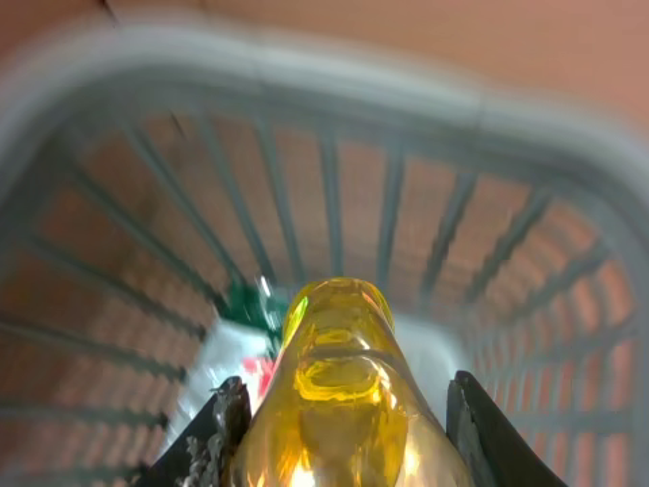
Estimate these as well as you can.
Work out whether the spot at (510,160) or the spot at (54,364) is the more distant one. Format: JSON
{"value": "spot at (54,364)"}

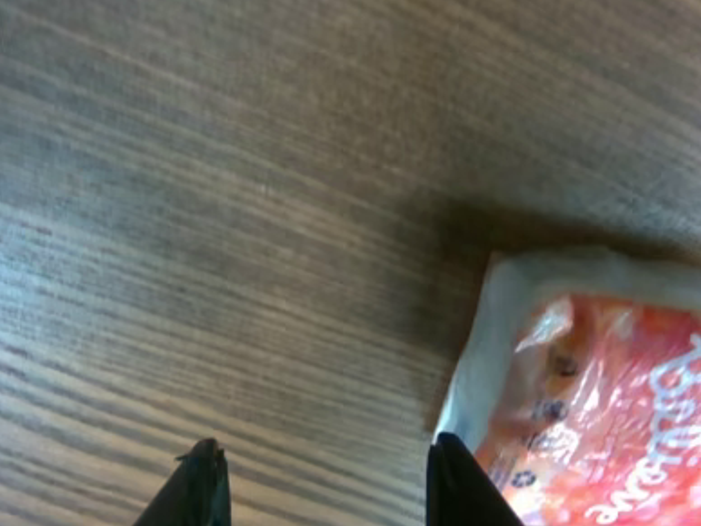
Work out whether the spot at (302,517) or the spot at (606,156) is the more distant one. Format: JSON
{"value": "spot at (302,517)"}

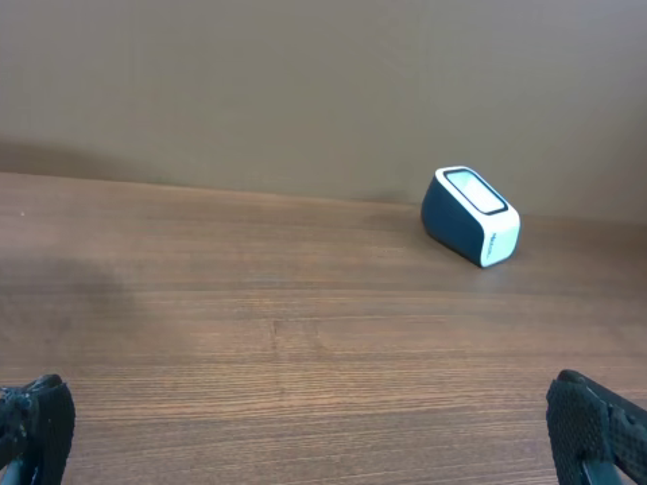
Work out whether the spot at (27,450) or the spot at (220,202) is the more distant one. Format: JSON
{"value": "spot at (220,202)"}

